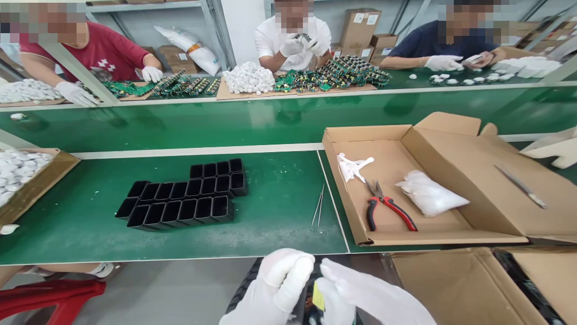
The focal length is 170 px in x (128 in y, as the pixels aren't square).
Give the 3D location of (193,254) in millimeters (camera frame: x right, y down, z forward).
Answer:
(-187, 239, 319)

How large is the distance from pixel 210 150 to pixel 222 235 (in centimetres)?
35.0

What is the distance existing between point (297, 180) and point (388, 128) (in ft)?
1.17

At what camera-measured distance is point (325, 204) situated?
40.3cm

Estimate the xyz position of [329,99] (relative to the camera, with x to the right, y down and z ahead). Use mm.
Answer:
(211, -439, 948)

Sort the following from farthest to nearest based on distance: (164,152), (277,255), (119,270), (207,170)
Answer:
(119,270) → (164,152) → (207,170) → (277,255)

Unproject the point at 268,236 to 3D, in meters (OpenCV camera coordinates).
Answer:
(-0.043, 0.202, 0.347)

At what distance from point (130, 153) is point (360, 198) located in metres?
0.72

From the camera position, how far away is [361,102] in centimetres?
117.0

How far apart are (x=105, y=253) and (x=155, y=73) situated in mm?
1027

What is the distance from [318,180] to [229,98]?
65.8 cm

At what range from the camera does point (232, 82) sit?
2.688 feet

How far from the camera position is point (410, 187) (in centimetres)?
40.1

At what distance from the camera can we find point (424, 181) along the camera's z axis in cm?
39.5

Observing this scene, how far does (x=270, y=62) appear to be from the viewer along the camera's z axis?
913mm

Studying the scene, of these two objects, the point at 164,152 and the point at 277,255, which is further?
the point at 164,152

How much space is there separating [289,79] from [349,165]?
26.16 inches

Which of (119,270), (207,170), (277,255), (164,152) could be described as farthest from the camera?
(119,270)

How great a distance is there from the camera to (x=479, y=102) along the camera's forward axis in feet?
4.10

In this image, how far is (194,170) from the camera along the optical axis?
1.345ft

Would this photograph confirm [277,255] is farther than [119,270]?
No

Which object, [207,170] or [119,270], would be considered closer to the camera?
[207,170]

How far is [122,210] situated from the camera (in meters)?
0.33
